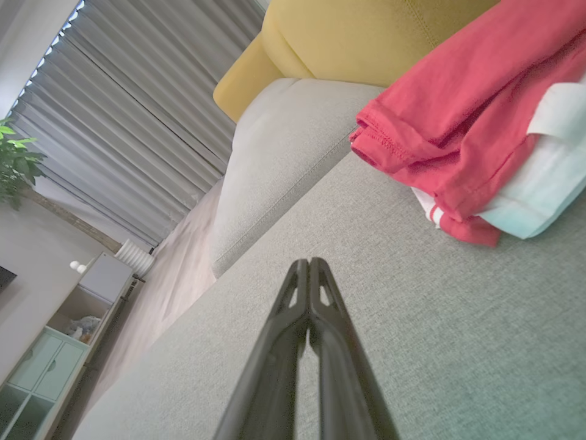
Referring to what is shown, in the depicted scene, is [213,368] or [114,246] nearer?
[213,368]

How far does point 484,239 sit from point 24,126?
441.1 cm

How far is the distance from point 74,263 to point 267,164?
9.334ft

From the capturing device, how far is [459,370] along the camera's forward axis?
0.13 meters

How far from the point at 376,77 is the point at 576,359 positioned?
74.0cm

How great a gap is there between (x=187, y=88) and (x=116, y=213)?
172.2cm

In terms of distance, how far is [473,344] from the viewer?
131mm

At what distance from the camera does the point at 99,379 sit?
79.34 inches

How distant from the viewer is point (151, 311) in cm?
213.4

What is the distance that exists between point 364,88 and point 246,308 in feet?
1.81

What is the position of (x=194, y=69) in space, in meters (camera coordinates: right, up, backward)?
(-1.016, 1.546, -3.267)

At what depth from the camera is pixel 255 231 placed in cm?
62.5

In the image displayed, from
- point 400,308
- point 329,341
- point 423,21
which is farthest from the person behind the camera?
point 423,21

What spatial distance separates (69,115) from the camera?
3.30 meters

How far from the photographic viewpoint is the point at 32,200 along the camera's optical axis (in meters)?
2.90

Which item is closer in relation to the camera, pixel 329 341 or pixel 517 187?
pixel 329 341

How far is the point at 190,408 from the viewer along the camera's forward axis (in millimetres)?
257

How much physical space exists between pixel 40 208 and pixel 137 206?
36.61 inches

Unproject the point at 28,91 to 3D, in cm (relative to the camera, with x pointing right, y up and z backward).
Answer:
(-268.9, 130.1, -316.7)

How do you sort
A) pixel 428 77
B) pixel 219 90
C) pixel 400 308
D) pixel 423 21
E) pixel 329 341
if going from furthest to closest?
pixel 219 90 → pixel 423 21 → pixel 428 77 → pixel 400 308 → pixel 329 341

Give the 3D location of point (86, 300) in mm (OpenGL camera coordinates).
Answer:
(-1694, -659, -2464)

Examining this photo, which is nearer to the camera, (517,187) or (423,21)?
(517,187)

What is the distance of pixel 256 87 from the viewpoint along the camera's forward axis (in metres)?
2.66
